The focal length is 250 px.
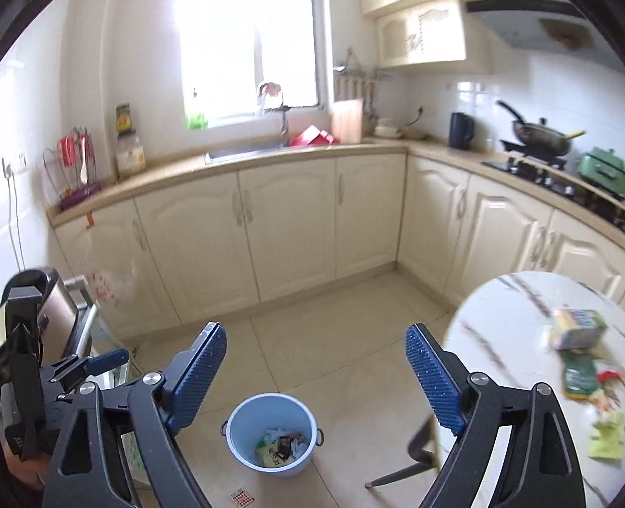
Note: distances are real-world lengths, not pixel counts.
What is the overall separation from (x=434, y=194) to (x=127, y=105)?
1.738 meters

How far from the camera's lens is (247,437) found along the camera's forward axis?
2.219ft

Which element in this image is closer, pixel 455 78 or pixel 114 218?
pixel 114 218

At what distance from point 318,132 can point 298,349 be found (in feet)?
3.602

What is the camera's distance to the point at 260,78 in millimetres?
1365

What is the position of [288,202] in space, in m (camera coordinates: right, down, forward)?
(-0.107, -0.231, 1.121)

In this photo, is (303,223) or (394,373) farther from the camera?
(303,223)

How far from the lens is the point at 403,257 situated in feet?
5.031

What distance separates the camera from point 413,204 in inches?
52.20

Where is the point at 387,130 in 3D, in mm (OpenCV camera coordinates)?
(518, -849, 1553)

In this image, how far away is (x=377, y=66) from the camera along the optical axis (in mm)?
1501

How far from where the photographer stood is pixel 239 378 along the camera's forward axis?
0.997m

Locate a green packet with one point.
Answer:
(579, 377)

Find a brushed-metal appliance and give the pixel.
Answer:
(59, 313)

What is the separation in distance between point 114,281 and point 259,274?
0.734 metres

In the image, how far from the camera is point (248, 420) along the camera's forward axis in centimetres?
69.0

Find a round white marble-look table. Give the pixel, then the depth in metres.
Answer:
[502, 329], 0.263 metres

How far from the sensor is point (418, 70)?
137.6 centimetres

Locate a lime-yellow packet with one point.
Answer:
[605,441]

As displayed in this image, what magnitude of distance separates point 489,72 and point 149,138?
208.4cm

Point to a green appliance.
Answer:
(603,173)

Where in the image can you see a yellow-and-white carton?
(576, 327)

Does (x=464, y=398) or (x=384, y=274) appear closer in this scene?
(x=464, y=398)
